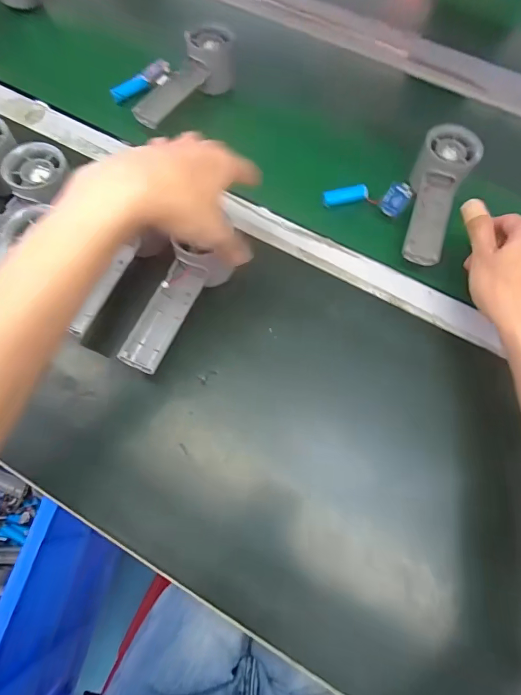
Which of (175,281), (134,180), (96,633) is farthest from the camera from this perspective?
(96,633)

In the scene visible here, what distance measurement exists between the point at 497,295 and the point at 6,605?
1.735 feet

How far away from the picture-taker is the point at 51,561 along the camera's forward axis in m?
0.446

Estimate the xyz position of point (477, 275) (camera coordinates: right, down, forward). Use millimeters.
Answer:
(189, -63, 331)

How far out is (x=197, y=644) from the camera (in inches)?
15.66

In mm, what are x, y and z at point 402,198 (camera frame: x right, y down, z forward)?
(149, -157, 400)

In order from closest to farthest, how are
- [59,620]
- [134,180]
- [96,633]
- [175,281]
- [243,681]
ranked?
[134,180]
[175,281]
[243,681]
[59,620]
[96,633]

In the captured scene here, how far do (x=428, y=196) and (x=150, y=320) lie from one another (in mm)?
318

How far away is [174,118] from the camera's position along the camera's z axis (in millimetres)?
479

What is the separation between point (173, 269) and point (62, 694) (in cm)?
65.7

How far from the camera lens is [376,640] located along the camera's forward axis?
0.428 meters

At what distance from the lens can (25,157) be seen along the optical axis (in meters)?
0.372

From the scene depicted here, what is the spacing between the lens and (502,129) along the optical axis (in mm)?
921

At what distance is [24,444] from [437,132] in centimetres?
51.4

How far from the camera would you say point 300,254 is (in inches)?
15.72

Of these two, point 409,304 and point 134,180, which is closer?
point 134,180

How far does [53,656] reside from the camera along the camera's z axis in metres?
0.497

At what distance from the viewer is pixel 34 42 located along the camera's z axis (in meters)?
0.571

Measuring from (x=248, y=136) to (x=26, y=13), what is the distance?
1.232 feet

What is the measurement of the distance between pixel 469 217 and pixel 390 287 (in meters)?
0.092

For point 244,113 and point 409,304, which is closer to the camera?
point 409,304

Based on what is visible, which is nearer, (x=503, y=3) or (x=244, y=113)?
(x=244, y=113)

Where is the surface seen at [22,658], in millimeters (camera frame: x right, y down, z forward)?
(-264, 345, 423)
